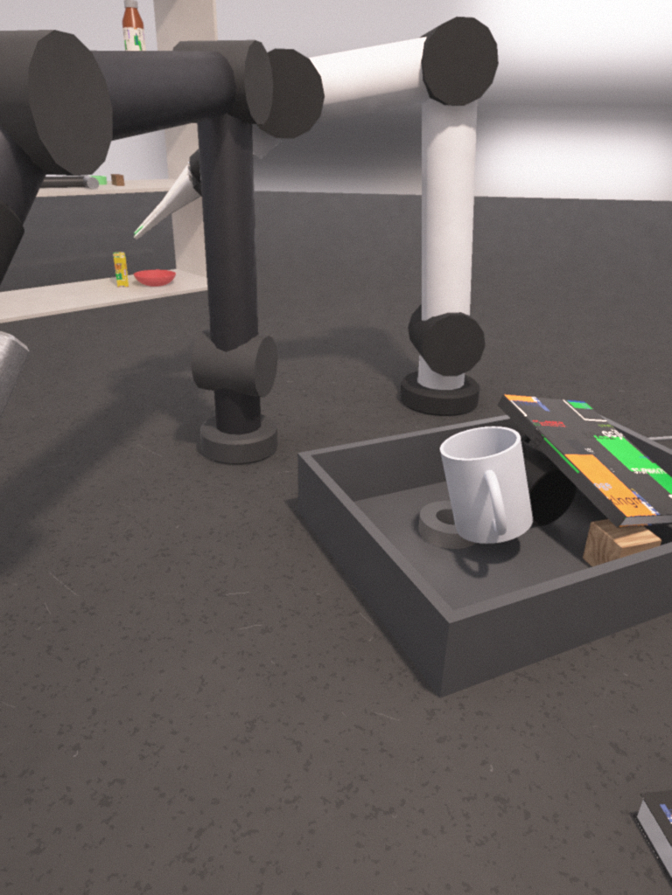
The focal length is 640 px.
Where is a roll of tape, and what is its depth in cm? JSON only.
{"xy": [439, 530], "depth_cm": 67.5}
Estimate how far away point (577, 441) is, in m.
0.699
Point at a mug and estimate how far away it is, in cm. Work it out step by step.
Position in the image: (484, 477)
Edge pixels: (477, 429), (496, 542)
Span in the image = sqrt((496 - 477)**2 + (542 - 429)**2) = 115 px
Physical span ~ 11.9 cm
Distance = focal length * physical span / span in the image = 640 * 11.9 / 115 = 66.2 cm
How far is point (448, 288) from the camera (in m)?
0.941
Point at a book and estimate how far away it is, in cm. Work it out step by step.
Position in the image: (596, 459)
Edge pixels: (539, 398), (665, 524)
Span in the image = sqrt((665 - 539)**2 + (524 - 398)**2) = 178 px
Physical span ~ 20.0 cm
Distance = focal length * physical span / span in the image = 640 * 20.0 / 178 = 71.9 cm
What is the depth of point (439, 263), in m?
0.928
